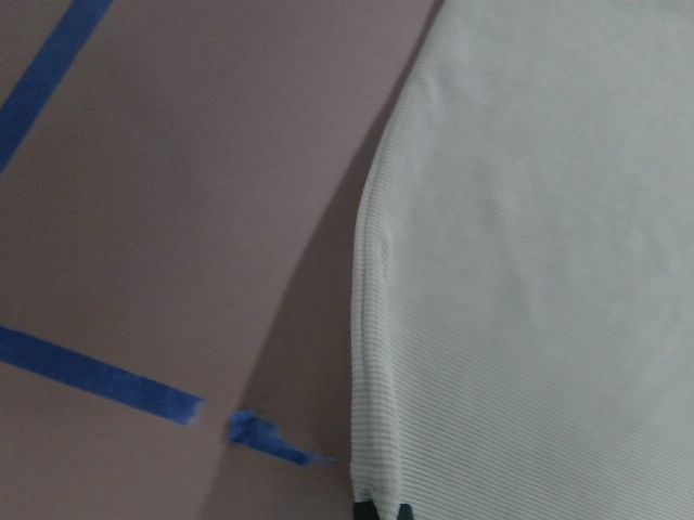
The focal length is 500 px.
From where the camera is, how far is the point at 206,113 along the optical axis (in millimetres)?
186

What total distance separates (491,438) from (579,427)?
0.168ft

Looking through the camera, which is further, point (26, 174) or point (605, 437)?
point (605, 437)

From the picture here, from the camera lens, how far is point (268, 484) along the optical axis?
18.1 centimetres

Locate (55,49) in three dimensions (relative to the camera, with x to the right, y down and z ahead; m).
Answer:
(-0.098, -0.072, 0.168)

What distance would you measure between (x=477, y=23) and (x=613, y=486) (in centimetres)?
23.2

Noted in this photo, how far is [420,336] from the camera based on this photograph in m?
0.21

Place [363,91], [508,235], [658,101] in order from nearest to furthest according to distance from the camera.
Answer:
[363,91], [508,235], [658,101]

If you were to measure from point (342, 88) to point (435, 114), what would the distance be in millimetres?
44

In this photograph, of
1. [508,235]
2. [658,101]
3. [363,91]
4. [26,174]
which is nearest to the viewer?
[26,174]

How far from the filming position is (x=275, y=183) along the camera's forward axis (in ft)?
0.64

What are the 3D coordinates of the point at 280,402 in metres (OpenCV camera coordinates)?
(-0.025, 0.051, 0.185)

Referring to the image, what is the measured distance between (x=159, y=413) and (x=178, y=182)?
3.15 inches

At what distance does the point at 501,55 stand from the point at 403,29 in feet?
0.17

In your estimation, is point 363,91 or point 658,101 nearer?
point 363,91

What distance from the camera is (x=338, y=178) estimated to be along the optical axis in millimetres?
204

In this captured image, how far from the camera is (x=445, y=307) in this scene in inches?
8.51

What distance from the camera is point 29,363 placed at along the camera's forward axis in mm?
157

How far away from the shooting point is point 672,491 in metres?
0.26

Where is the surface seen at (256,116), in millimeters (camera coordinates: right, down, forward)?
(-35, -56, 193)

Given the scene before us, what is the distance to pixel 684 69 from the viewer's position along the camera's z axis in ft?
0.97

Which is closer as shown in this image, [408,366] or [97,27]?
[97,27]

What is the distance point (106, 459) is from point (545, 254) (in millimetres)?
201
